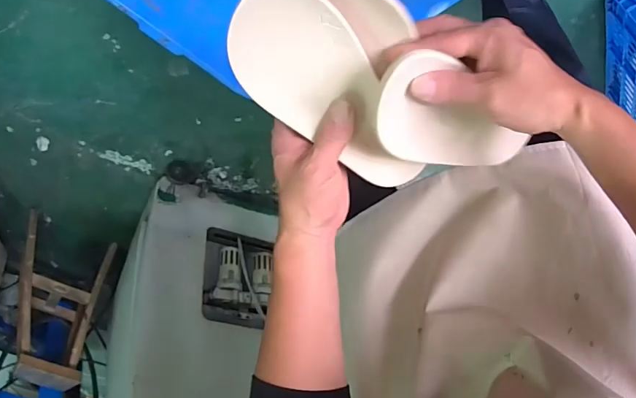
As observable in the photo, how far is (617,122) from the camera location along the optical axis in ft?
0.875

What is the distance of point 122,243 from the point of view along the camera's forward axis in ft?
4.489

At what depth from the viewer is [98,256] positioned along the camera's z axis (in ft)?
4.801

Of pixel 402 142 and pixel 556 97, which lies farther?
pixel 402 142

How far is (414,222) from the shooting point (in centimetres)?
51.3

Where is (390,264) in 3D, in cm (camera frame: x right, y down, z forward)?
(8.2, 7.6, 50.9)

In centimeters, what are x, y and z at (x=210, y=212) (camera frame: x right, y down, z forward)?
(-26.5, 3.7, 108.5)

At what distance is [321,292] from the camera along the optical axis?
39.0 cm

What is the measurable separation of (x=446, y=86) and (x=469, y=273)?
22.8 cm

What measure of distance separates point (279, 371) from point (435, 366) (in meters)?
0.160

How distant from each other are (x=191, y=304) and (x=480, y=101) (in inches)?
29.29

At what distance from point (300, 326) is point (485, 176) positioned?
0.272 m

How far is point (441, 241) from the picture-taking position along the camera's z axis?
19.33 inches

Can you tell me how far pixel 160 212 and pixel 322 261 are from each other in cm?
71.5

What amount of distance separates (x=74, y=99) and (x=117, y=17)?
26.3cm

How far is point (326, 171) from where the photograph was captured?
0.362 m

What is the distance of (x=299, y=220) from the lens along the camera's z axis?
0.375m

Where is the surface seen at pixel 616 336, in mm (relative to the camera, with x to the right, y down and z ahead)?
(299, 152, 373)

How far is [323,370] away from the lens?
0.383 meters
